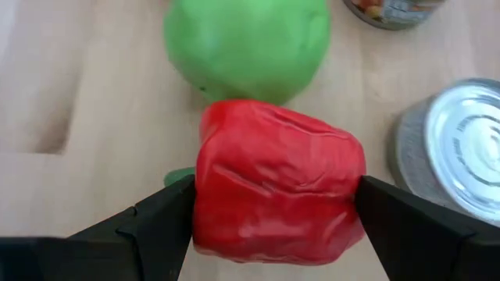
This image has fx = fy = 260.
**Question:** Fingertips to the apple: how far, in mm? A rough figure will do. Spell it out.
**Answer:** Sixty-one millimetres

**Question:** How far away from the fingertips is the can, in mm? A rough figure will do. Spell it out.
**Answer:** One hundred four millimetres

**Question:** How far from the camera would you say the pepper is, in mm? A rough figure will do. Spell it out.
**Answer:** Eighty-nine millimetres

